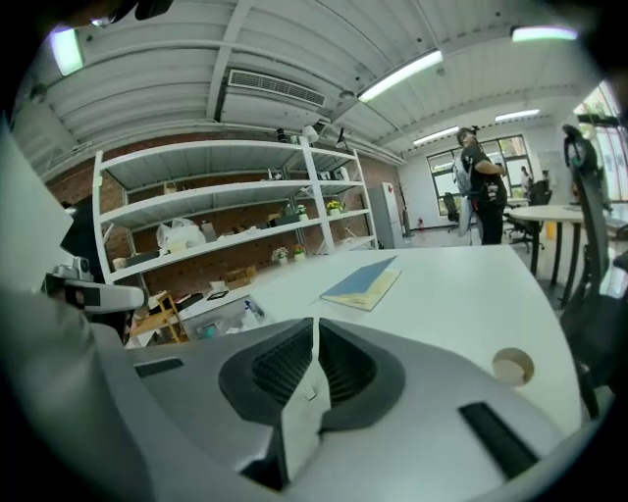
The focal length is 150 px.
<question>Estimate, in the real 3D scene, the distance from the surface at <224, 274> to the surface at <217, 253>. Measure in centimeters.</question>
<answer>24.9 centimeters.</answer>
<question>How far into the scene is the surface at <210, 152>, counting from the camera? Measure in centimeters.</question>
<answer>103.7 centimeters.</answer>
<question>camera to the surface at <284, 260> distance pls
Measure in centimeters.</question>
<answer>169.6 centimeters.</answer>
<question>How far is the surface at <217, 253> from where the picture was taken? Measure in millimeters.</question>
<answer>1510 millimeters.</answer>
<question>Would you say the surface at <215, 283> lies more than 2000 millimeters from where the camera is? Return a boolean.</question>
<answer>False</answer>
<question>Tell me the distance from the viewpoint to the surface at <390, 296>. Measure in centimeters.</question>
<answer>30.3 centimeters.</answer>
